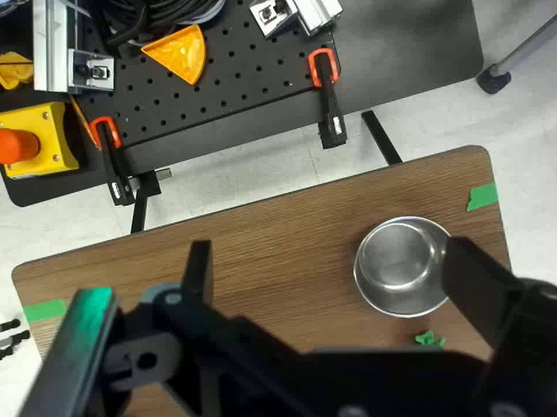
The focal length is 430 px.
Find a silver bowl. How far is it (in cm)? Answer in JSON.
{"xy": [395, 264], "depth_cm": 54.3}
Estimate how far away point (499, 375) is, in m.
0.079
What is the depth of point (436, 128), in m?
1.123
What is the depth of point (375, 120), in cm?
109.0
